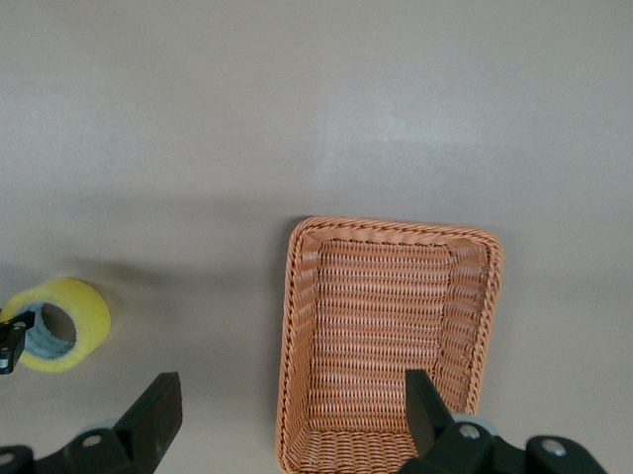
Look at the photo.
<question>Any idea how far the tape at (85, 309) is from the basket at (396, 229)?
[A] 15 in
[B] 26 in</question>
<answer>[A] 15 in</answer>
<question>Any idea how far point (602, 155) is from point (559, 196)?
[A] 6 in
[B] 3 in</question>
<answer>[B] 3 in</answer>
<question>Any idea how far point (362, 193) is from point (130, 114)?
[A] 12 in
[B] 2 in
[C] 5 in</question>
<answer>[A] 12 in</answer>
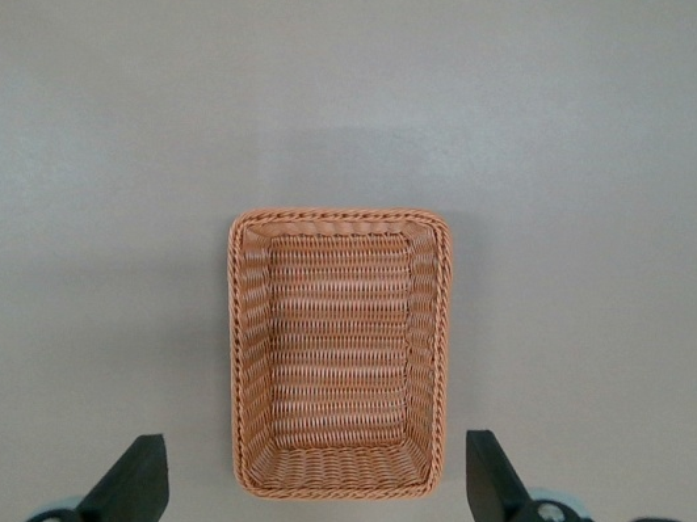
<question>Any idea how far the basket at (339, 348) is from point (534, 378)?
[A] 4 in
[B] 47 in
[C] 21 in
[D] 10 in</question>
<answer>[D] 10 in</answer>
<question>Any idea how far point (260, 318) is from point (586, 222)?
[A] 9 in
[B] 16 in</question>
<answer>[B] 16 in</answer>
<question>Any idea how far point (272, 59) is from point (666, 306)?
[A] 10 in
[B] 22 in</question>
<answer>[B] 22 in</answer>
